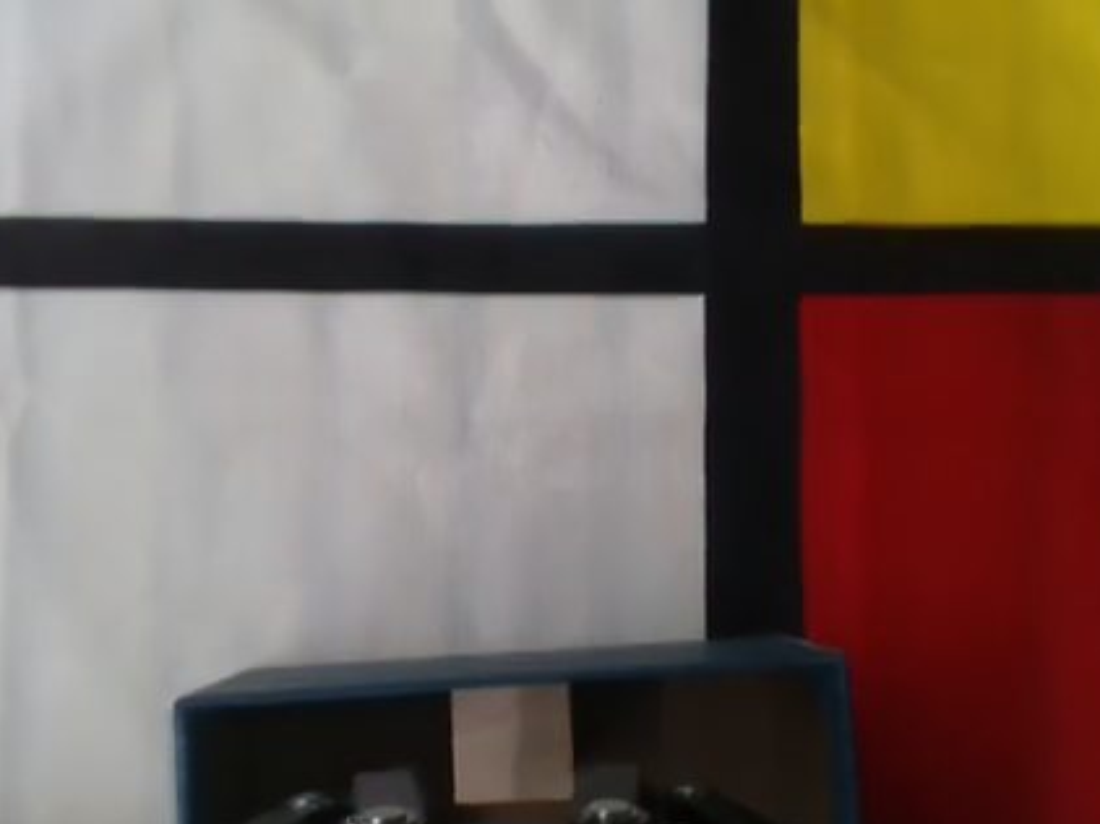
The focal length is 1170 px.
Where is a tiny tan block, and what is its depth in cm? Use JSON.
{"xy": [514, 741], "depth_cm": 29.1}
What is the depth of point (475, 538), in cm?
32.7
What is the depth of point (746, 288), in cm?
33.4
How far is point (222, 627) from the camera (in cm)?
32.4
